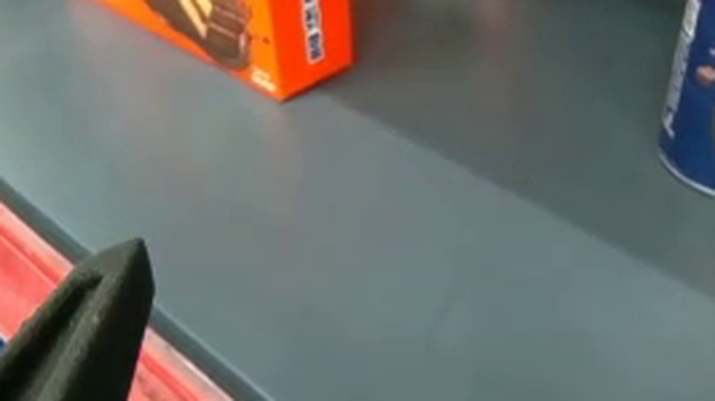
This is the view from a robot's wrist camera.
* **excess range of the spot at pixel x=162, y=217 relative to the grey shelf at pixel x=504, y=354:** 2.4 inches
* **the spot at pixel x=389, y=274 depth (from camera):** 12.3 inches
* **Euclidean the grey shelf at pixel x=504, y=354–the spot at pixel x=389, y=274:** 2.1 inches
